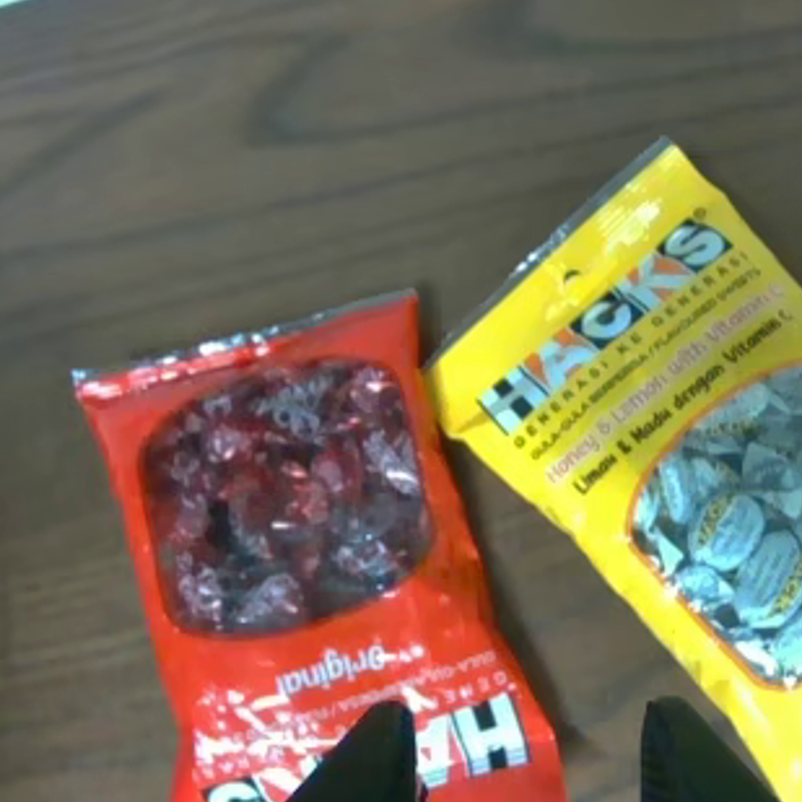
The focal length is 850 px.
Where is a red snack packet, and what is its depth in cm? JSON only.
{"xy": [268, 432], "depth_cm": 25.0}
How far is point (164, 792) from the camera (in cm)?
25.1
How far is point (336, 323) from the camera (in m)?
0.263
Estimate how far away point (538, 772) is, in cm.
23.1
